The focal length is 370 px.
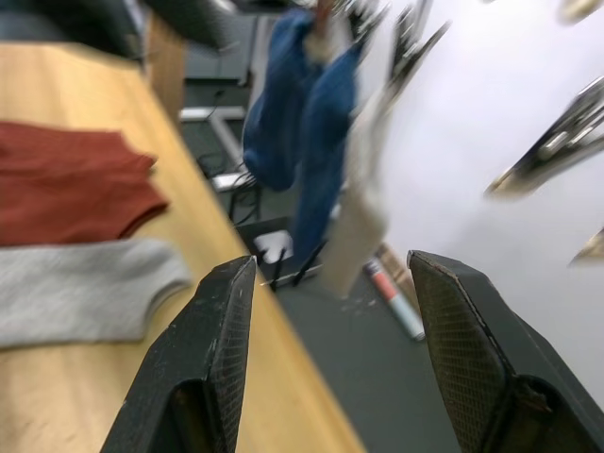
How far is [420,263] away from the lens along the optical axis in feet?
0.315

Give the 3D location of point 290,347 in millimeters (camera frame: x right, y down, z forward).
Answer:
(-12, 99, 300)

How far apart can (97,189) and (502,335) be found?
1.172 feet

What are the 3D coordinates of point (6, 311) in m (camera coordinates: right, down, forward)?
(-0.215, 0.061, 0.260)

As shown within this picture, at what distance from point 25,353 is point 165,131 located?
277 mm

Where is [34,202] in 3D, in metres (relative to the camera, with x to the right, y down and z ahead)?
(-0.238, -0.021, 0.319)

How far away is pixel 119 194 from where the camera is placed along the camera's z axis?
1.114ft

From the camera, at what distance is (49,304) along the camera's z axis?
0.881 ft

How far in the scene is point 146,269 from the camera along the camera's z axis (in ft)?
0.944

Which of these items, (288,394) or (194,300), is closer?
(194,300)

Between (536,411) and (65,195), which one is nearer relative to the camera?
(536,411)

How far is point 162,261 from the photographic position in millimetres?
298

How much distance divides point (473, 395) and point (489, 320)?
0.015m

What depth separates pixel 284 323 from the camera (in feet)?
1.036

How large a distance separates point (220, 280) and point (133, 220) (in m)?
0.280

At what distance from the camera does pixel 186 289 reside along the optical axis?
300 millimetres

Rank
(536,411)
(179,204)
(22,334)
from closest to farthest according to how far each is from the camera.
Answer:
(536,411) < (22,334) < (179,204)

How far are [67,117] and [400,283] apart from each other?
133.3 cm

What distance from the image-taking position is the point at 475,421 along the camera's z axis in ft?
0.222

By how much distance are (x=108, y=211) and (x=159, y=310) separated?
0.361ft

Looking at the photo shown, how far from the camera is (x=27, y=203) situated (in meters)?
0.316

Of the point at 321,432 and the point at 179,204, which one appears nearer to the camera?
the point at 321,432

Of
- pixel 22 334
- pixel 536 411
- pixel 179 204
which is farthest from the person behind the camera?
pixel 179 204
